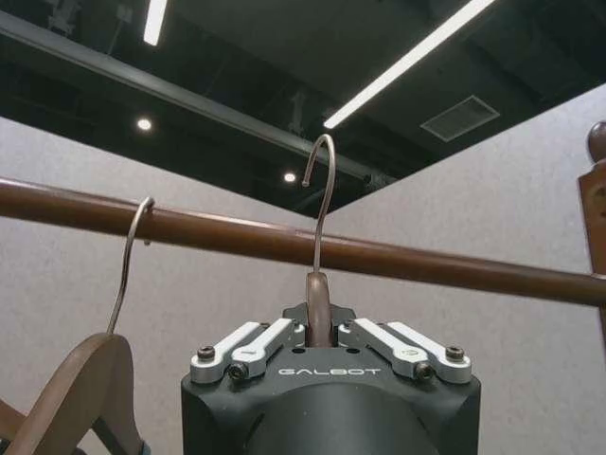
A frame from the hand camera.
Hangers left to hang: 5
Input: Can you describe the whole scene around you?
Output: My gripper is holding a wooden hanger with a metal hook near a brown horizontal rail, and another hanger hangs from the rail on the left. Behind it are plain light-coloured walls. Overhead is a dark ceiling with strip lights, small round lights and a vent.
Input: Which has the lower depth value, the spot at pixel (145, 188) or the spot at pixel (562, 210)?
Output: the spot at pixel (562, 210)
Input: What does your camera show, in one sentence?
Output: It shows my gripper holding a wooden hanger by a brown clothes rail, with pale walls and a dark, lit ceiling behind.
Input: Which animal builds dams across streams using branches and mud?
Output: Beavers build dams across streams using branches and mud.
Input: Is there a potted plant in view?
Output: No, there isn't.
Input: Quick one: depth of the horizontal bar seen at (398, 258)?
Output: 0.24 m
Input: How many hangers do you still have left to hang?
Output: 5 hangers.
